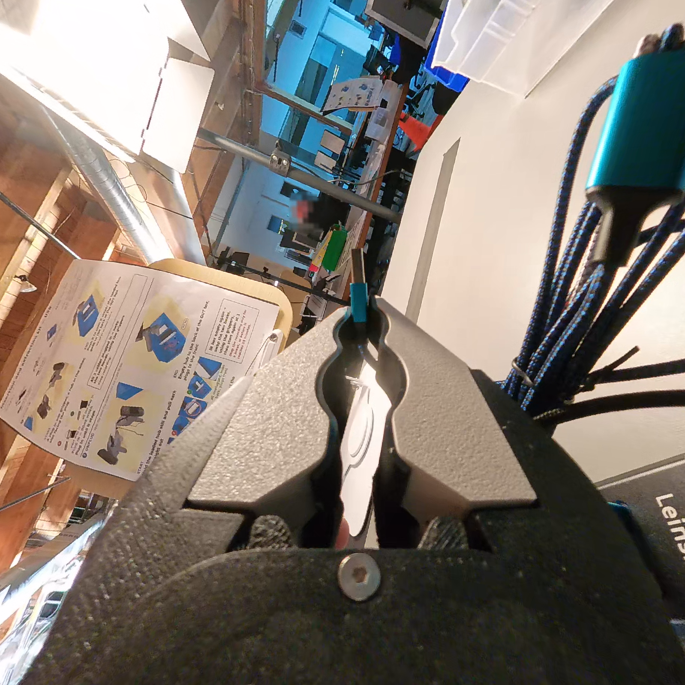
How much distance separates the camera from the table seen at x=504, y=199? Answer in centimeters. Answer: The camera is 32.6cm from the table seen at x=504, y=199.
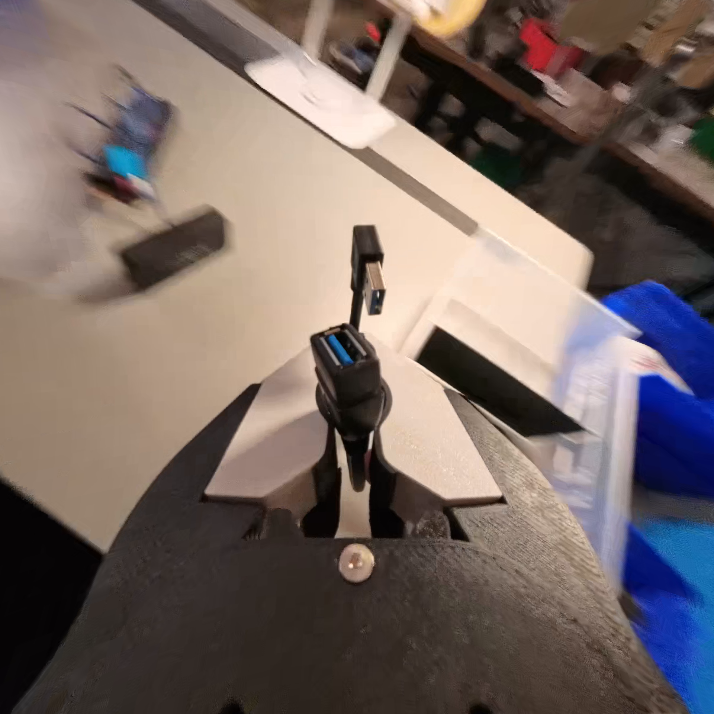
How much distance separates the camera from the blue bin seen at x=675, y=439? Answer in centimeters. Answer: The camera is 42.9cm from the blue bin seen at x=675, y=439.
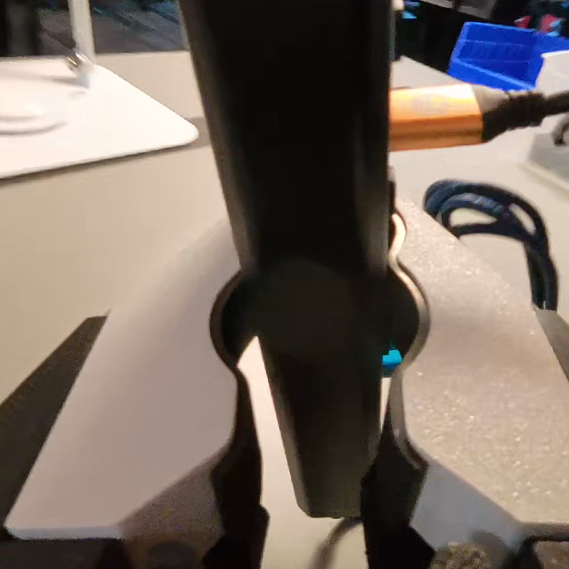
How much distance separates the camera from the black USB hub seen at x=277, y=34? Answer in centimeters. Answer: The camera is 6.1cm from the black USB hub seen at x=277, y=34.
